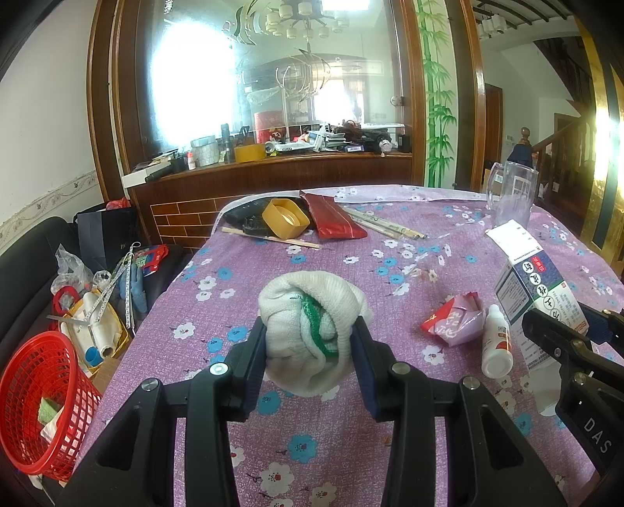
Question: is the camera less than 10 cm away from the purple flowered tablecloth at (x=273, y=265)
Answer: No

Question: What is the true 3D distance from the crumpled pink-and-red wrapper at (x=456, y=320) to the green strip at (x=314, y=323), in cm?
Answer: 14.6 cm

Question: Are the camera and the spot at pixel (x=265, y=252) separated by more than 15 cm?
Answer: Yes

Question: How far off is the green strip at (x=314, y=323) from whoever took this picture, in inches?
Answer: 4.0 in

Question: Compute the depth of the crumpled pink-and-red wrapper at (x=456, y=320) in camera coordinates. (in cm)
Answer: 17.4 cm

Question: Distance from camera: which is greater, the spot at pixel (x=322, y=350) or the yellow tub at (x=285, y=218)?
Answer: The yellow tub at (x=285, y=218)

